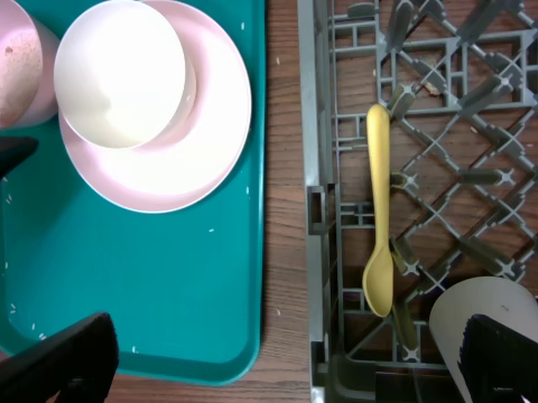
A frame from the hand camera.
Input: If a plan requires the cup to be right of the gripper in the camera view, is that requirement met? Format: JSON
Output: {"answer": "yes"}
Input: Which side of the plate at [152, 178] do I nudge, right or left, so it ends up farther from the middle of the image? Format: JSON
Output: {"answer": "right"}
